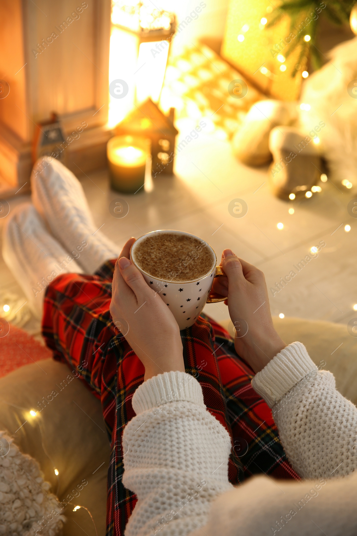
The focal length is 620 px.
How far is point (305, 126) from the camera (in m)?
1.413
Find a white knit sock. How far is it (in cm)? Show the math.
Pixel: (69, 213)
Edges: (37, 161), (100, 266)
Size in pixels = sqrt((100 - 37)^2 + (266 - 161)^2) = 122 px
Physical size: about 20.0 cm
Depth = focal length * physical size / size in pixels = 620 * 20.0 / 122 = 101.6 cm
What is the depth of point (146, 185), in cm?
137.0
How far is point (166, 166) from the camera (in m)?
1.392
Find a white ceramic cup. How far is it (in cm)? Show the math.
Pixel: (182, 291)
Edges: (151, 232), (199, 313)
Size in pixels = sqrt((199 - 151)^2 + (313 - 232)^2) = 94 px
Physical size: about 10.0 cm
Depth = focal length * physical size / size in pixels = 620 * 10.0 / 94 = 66.0 cm
